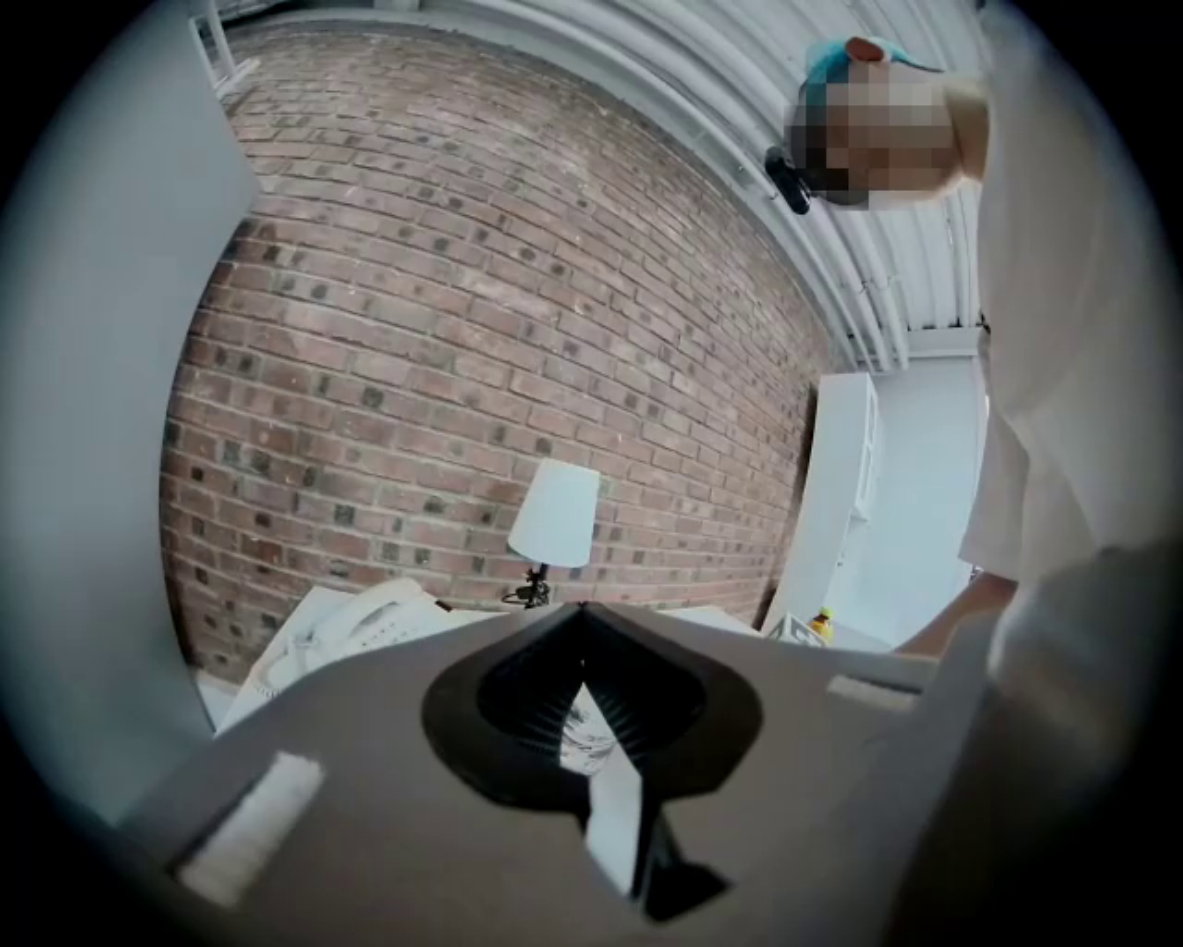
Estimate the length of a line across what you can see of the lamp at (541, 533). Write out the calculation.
Physical size ≈ 14.2 cm
Opposite edges: (512, 529), (590, 540)
Size in pixels = √((590 - 512)² + (540 - 529)²) = 79 px
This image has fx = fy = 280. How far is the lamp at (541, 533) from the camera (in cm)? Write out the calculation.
Depth = focal length × physical size / size in pixels = 280 × 14.2 / 79 = 50.3 cm
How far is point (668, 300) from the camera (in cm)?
74.8
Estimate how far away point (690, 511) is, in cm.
88.2
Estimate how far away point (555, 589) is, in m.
0.677
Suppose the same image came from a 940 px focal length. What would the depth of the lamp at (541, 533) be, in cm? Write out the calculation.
Depth = focal length × physical size / size in pixels = 940 × 14.2 / 79 = 169.0 cm
